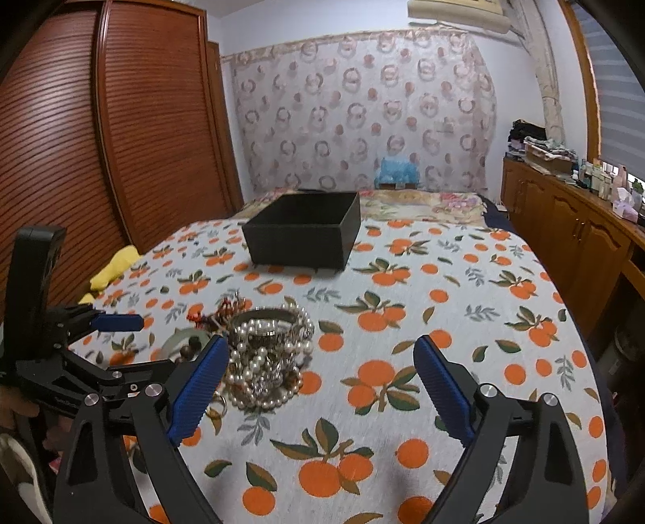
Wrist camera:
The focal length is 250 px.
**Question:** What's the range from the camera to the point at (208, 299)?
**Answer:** 27.7 cm

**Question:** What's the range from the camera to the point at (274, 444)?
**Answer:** 13.4 cm

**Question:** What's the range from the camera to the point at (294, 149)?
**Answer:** 204.7 cm

